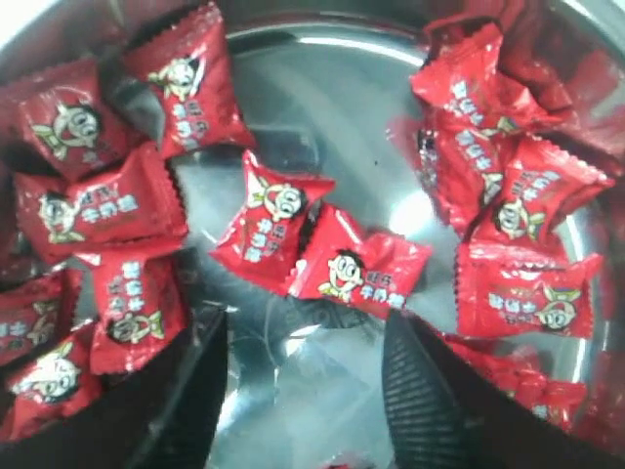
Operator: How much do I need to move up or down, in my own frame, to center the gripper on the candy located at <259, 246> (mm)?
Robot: Up: 13 mm
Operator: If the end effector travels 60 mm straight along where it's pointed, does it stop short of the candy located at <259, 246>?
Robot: Nope
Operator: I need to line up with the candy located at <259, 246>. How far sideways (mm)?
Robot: Left: 15 mm
